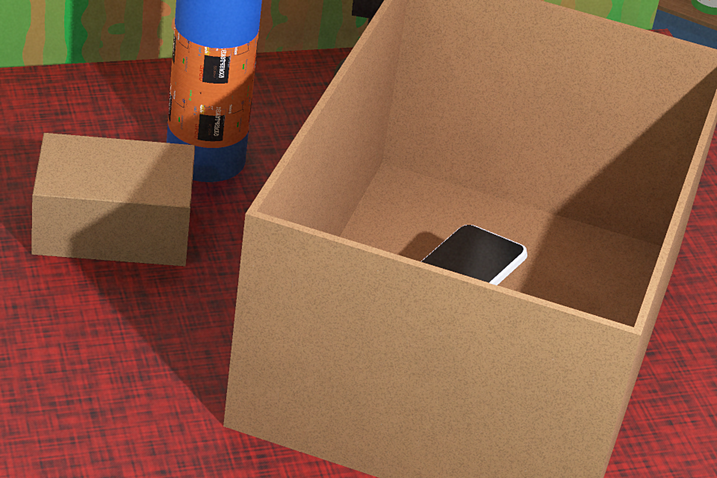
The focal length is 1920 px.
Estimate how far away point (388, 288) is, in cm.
140.3
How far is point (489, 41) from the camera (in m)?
1.721
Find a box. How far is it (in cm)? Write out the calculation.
Pixel: (112, 199)
Edge pixels: (33, 193), (189, 205)
Span in pixels = √((189 - 33)² + (205 - 193)²) = 156 px
Actual span ≈ 13.4 cm
Distance from the camera = focal length × actual span / span in pixels = 1920 × 13.4 / 156 = 164.9 cm
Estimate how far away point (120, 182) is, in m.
1.663
